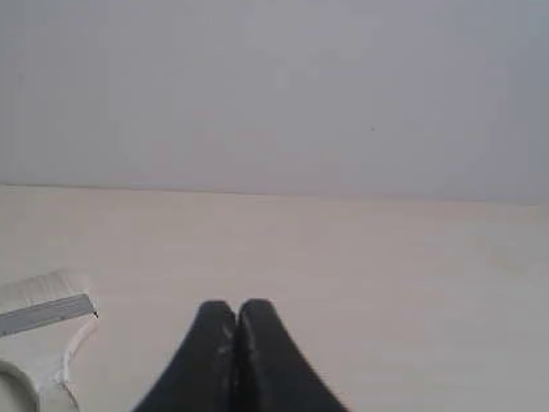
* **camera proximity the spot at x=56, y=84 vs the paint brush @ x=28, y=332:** the paint brush @ x=28, y=332
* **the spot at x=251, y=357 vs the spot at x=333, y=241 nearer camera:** the spot at x=251, y=357
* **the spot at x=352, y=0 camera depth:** 0.599 meters
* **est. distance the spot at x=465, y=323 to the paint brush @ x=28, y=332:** 0.329 meters
